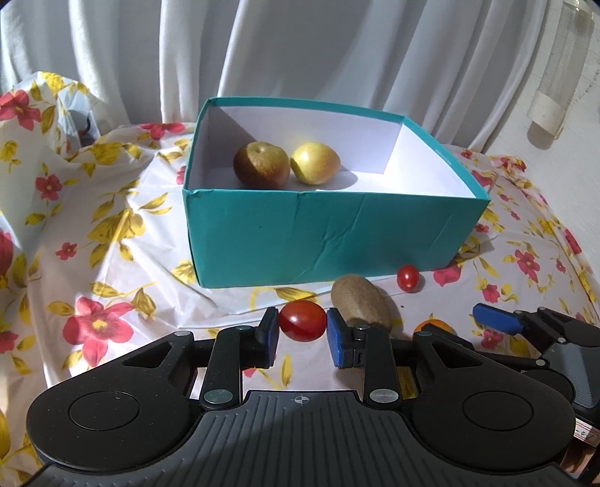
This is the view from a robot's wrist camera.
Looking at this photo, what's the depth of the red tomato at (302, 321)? 129 mm
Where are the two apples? The two apples are in the teal box.
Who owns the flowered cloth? The photo can't show that.
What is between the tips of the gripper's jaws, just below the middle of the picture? A red tomato.
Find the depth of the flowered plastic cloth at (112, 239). 265 mm
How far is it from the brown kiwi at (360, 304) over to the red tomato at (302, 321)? 106 mm
